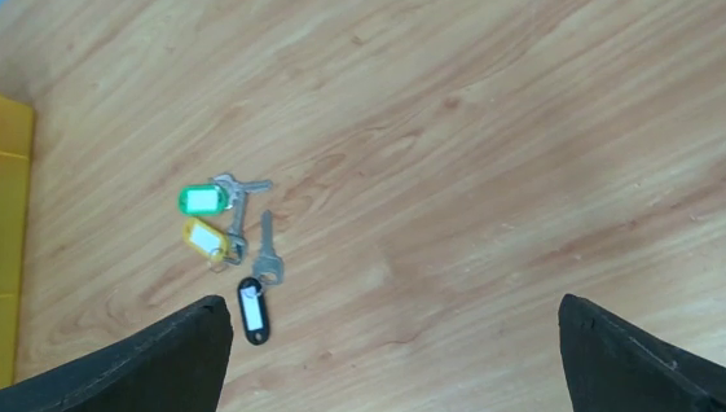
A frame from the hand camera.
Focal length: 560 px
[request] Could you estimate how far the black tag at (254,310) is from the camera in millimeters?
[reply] 393mm, roughly.
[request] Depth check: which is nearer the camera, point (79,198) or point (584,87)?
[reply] Point (584,87) is in front.
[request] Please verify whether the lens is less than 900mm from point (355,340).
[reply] Yes
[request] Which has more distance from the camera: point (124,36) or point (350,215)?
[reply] It would be point (124,36).
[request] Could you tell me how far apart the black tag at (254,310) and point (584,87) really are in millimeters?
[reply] About 259mm.
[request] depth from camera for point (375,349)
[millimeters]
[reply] Estimated at 352mm.
